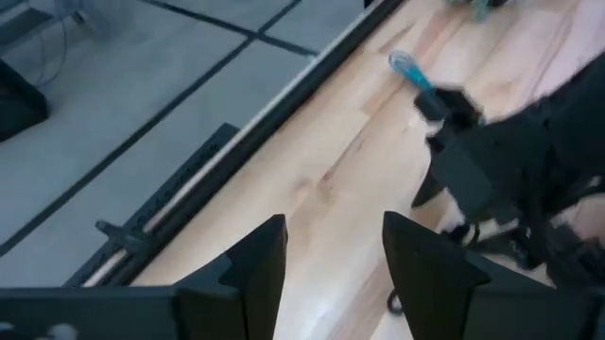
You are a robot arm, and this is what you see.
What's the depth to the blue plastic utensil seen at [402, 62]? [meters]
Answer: 0.414
